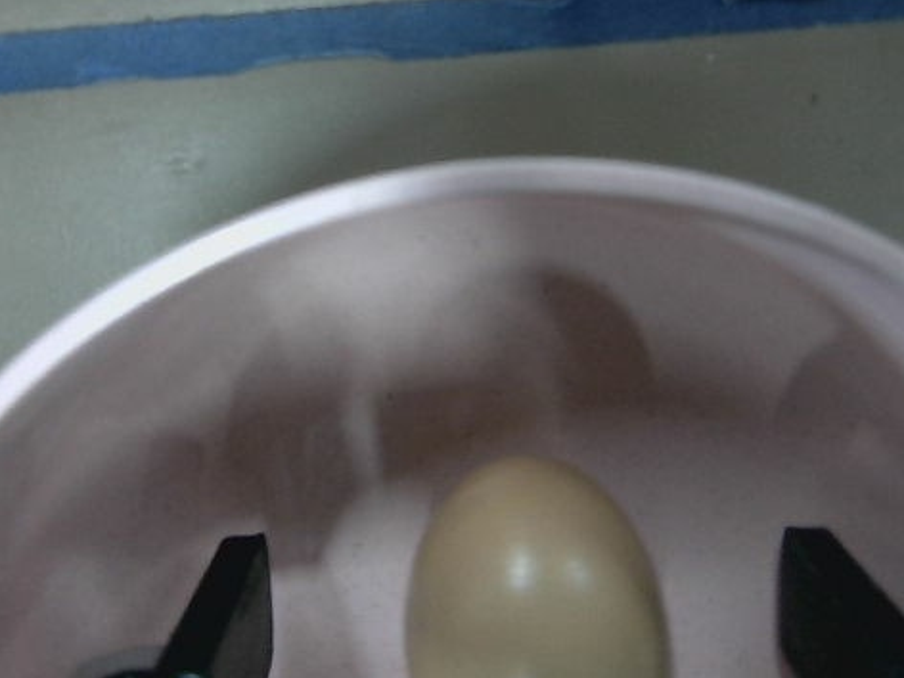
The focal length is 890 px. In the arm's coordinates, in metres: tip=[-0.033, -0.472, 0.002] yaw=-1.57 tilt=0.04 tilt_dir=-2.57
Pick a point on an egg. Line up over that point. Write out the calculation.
Egg: at (539, 564)
Going straight down, the gripper lands at: (518, 561)
Error right in the picture ~ 0.003 m
Error up in the picture ~ 0.004 m
Picture right, in the arm's axes = (cos(yaw), sin(yaw)) = (cos(-1.57), sin(-1.57)) = (0.001, -1.000)
Picture up, in the arm's axes = (-sin(yaw), cos(yaw)) = (1.000, 0.001)
Move = error right * picture right + error up * picture up = 0.003 * (0.001, -1.000) + 0.004 * (1.000, 0.001) = (0.004, -0.003) m
New position = tip + move = (-0.033, -0.472) + (0.004, -0.003) = (-0.029, -0.475) m
Length of the move = sqrt(0.004**2 + (-0.003)**2) = 0.005 m
Lined up already (within 0.02 m)? 0.005 < 0.02, so yes
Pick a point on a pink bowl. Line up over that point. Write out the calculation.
Pink bowl: at (406, 190)
Going straight down, the gripper lands at: (518, 561)
Error right in the picture ~ -0.018 m
Error up in the picture ~ 0.068 m
Picture right, in the arm's axes = (cos(yaw), sin(yaw)) = (cos(-1.57), sin(-1.57)) = (0.001, -1.000)
Picture up, in the arm's axes = (-sin(yaw), cos(yaw)) = (1.000, 0.001)
Move = error right * picture right + error up * picture up = -0.018 * (0.001, -1.000) + 0.068 * (1.000, 0.001) = (0.068, 0.018) m
New position = tip + move = (-0.033, -0.472) + (0.068, 0.018) = (0.035, -0.454) m
Length of the move = sqrt(0.068**2 + 0.018**2) = 0.070 m
Lined up already (within 0.02 m)? 0.070 >= 0.02, so no
